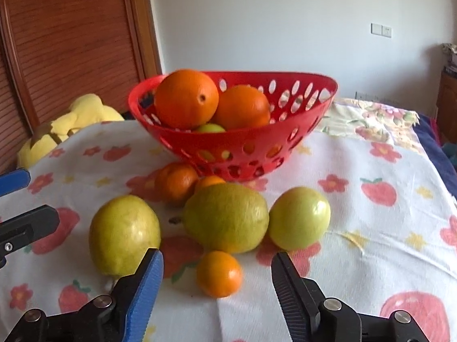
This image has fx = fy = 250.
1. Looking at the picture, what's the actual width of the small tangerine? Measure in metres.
0.033 metres
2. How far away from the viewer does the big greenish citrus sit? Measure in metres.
0.178 metres
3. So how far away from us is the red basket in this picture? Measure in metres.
0.220 metres
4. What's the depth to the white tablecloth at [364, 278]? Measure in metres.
0.167 metres
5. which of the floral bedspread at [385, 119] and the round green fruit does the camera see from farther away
the floral bedspread
